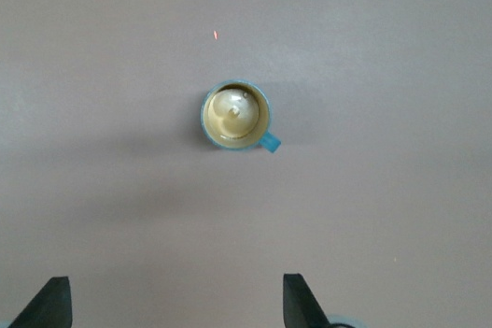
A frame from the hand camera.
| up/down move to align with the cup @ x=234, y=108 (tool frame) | up by 7.7 centimeters |
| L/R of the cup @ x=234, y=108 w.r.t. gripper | right |
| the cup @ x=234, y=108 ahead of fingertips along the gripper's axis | 35.2 centimeters |
